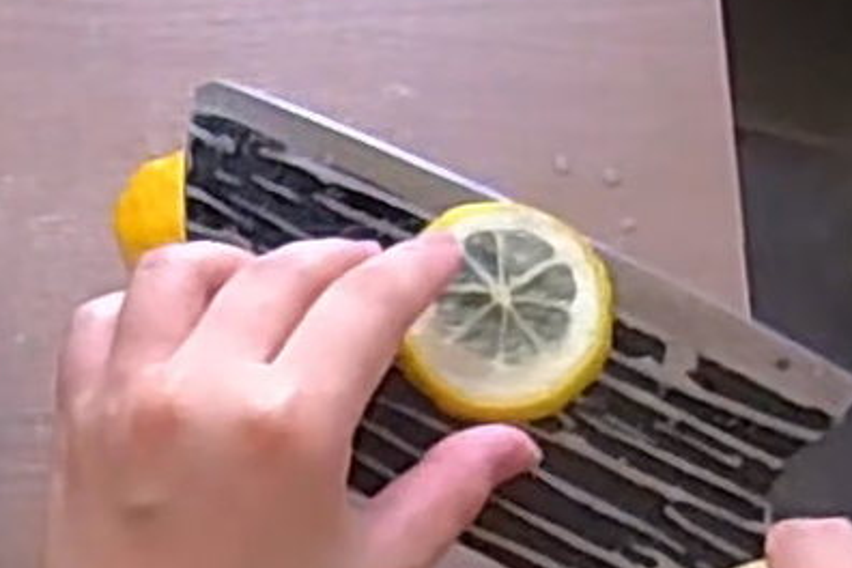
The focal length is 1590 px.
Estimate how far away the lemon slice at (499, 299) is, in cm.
37.4
